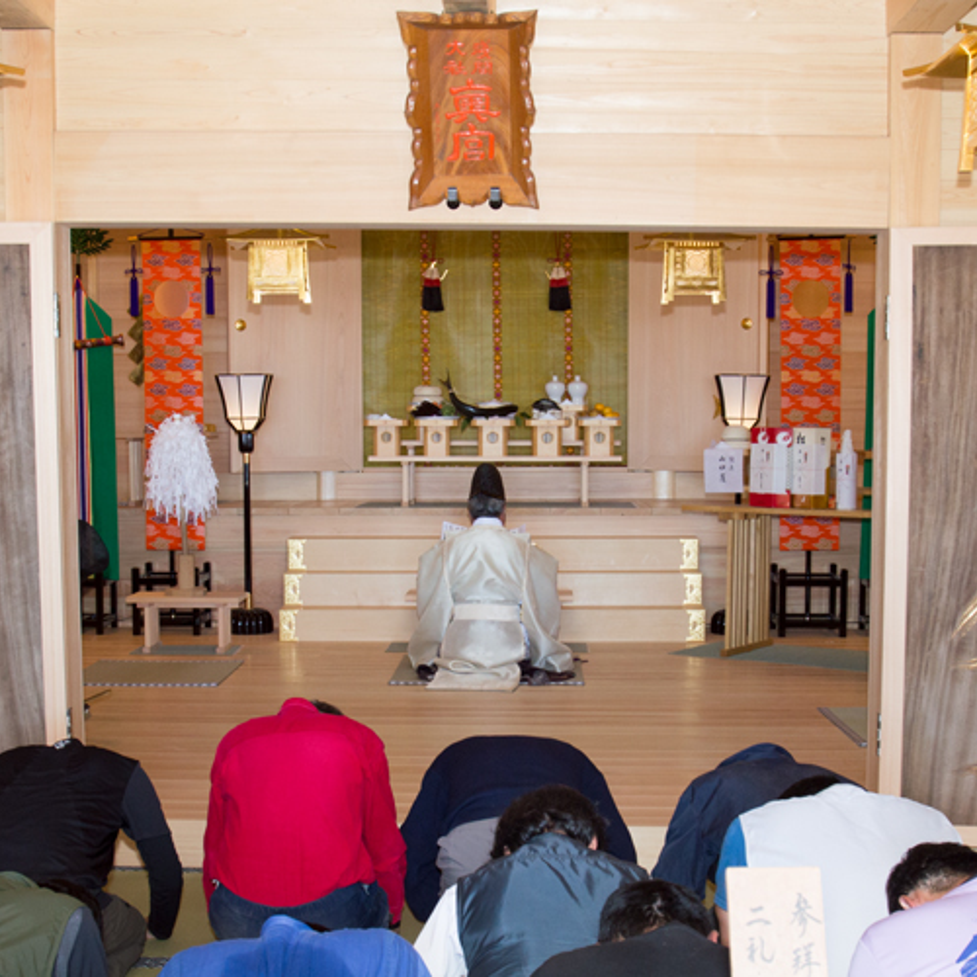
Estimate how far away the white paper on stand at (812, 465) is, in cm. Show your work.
Edges: (813, 426), (811, 495)
True span ≈ 40.2 cm
Span in the image = √((813 - 811)² + (495 - 426)²) = 69 px
Focal length ≈ 1130 px
Distance from the camera = focal length · true span / span in the image = 1130 · 40.2 / 69 = 658.3 cm
